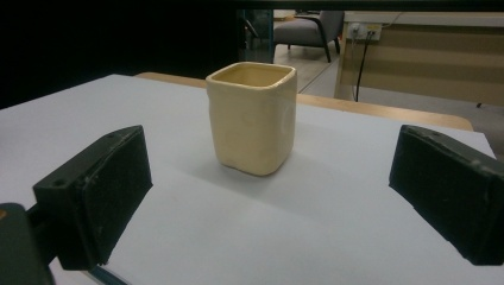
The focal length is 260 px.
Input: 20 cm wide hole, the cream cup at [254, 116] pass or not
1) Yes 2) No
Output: 1) Yes
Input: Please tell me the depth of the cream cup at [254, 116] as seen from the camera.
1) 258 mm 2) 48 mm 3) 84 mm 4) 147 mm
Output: 1) 258 mm
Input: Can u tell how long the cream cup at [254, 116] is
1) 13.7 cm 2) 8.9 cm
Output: 1) 13.7 cm
